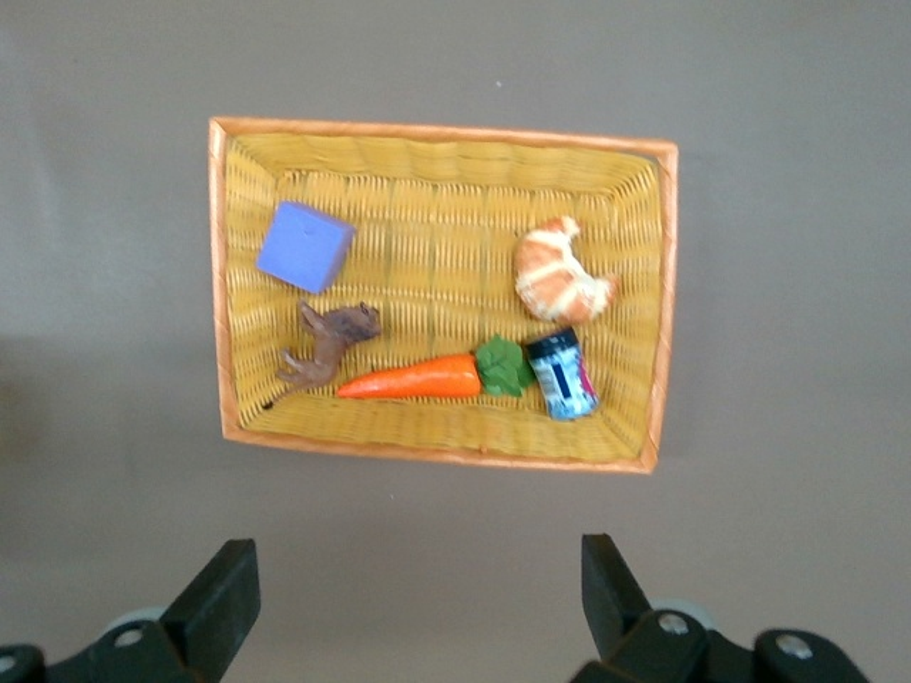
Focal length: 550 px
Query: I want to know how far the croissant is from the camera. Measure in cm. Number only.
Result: 48.5
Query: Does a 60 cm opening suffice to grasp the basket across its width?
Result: yes
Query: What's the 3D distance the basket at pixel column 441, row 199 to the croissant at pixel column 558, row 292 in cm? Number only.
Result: 14.2
